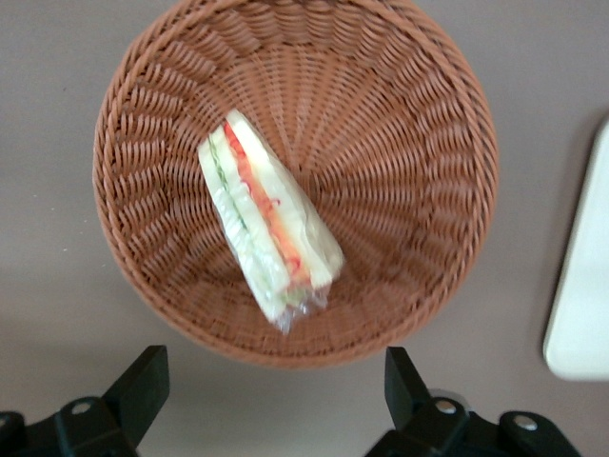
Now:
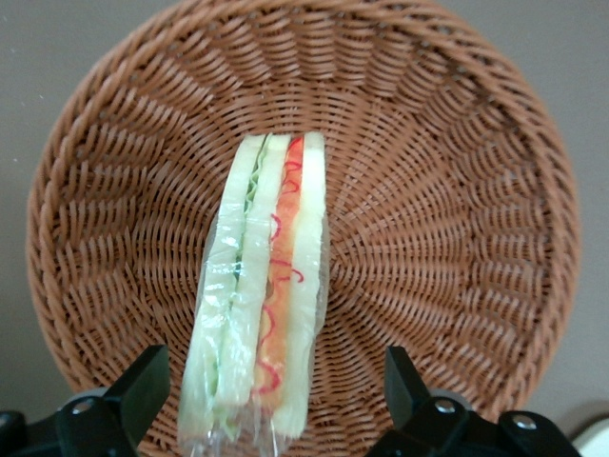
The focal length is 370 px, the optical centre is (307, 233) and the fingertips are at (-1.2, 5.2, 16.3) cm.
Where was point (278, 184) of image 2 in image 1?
[233, 160]
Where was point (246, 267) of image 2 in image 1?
[244, 218]
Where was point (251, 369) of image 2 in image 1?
[280, 267]
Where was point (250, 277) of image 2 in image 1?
[252, 222]
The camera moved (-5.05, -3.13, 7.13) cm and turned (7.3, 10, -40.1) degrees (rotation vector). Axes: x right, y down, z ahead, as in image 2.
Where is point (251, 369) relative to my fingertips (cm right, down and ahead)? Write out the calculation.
In image 1: (280, 267)
Lens distortion: small
Corrected for the turn = (280, 267) rotated by (-7.3, -10, 40.1) degrees = (185, 264)
Parallax in y = 264 - 369 = -105 px
Pixels from centre = 264 - 233 = 31 px
Depth = (focal length * move down - pixels from centre * move ahead) / parallax = (370 * (-3.13) - 31 * 7.13) / (-105) = (-1158.1 - 221.03) / (-105) = -1379.13 / (-105) = 13.1 cm
Right of the camera = (x - centre x) * depth / focal length = (251 - 307) * 13.1 / 370 = -2.0 cm
Down from the camera = (y - centre y) * depth / focal length = (369 - 233) * 13.1 / 370 = 4.8 cm
From the fingertips = (right, down, depth) - fingertips = (-2.0, 4.8, 13.1) - (-1.2, 5.2, 16.3) = (-0.8, -0.4, -3.2) cm
Would closing now pinch that exact spot? maybe
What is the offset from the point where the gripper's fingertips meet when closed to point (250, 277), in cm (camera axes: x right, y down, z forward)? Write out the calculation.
In image 1: (252, 222)
Lens distortion: small
Corrected for the turn = (252, 222) rotated by (-7.3, -10, 40.1) degrees = (194, 210)
Parallax in y = 210 - 277 = -67 px
Pixels from centre = 210 - 233 = -23 px
Depth = (focal length * move down - pixels from centre * move ahead) / parallax = (370 * (-3.13) - (-23) * 7.13) / (-67) = (-1158.1 - (-163.99)) / (-67) = -994.11 / (-67) = 14.8 cm
Right of the camera = (x - centre x) * depth / focal length = (250 - 307) * 14.8 / 370 = -2.3 cm
Down from the camera = (y - centre y) * depth / focal length = (277 - 233) * 14.8 / 370 = 1.8 cm
From the fingertips = (right, down, depth) - fingertips = (-2.3, 1.8, 14.8) - (-1.2, 5.2, 16.3) = (-1.1, -3.4, -1.5) cm
Would closing now pinch that exact spot? no
